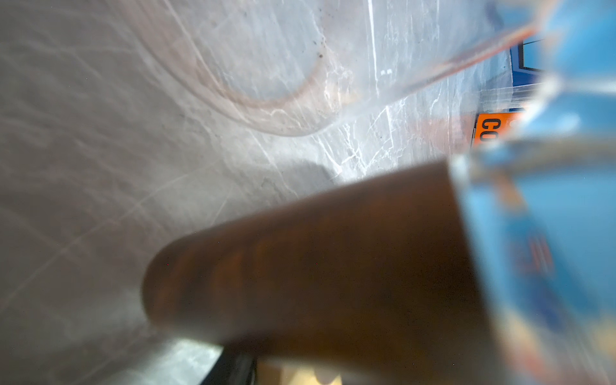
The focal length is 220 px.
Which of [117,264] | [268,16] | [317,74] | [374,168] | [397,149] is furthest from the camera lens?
[397,149]

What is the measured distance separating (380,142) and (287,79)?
9.5 cm

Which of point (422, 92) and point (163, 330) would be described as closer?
point (163, 330)

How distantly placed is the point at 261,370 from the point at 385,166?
0.152 metres

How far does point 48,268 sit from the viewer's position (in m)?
0.058

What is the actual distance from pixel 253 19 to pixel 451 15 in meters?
0.245

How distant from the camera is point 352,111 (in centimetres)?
13.9

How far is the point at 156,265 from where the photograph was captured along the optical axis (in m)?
0.076

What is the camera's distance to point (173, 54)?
0.069 metres

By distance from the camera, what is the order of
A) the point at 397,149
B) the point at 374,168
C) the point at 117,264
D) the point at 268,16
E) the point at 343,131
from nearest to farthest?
the point at 117,264 → the point at 268,16 → the point at 343,131 → the point at 374,168 → the point at 397,149

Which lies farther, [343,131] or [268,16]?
[343,131]

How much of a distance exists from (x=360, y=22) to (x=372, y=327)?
0.149 metres

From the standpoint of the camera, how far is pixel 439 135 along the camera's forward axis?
0.259m

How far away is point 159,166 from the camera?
7.2 cm

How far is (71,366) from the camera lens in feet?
0.214

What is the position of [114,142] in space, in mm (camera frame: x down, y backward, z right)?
(-14, -63, -58)

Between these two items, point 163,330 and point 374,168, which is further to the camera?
point 374,168

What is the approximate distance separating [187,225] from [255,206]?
2.9 cm

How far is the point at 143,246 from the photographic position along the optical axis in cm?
7.3

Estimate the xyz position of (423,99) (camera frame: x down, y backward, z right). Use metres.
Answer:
(-0.084, -0.211, 0.110)

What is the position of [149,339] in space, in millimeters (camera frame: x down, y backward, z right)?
(51, -79, -59)

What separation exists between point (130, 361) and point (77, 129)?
0.246 feet

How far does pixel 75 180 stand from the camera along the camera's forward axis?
0.059 meters
